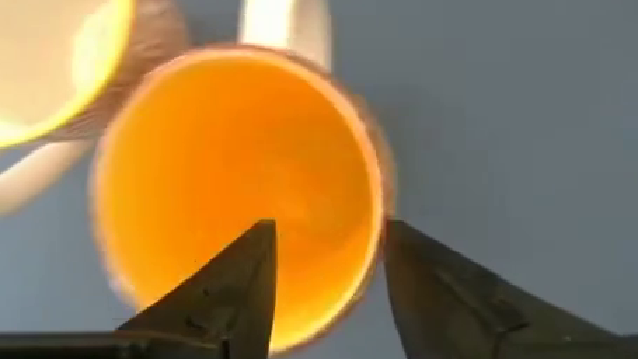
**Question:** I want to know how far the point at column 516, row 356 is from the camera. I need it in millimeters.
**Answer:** ~56 millimeters.

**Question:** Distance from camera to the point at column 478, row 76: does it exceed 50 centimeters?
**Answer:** No.

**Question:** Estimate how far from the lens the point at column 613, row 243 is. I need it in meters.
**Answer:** ~0.228 meters.

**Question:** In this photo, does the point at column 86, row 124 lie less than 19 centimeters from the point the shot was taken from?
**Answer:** Yes.

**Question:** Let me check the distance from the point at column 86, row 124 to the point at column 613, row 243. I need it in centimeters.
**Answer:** ~23.7 centimeters.

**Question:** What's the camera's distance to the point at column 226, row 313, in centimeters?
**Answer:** ~6.4 centimeters.

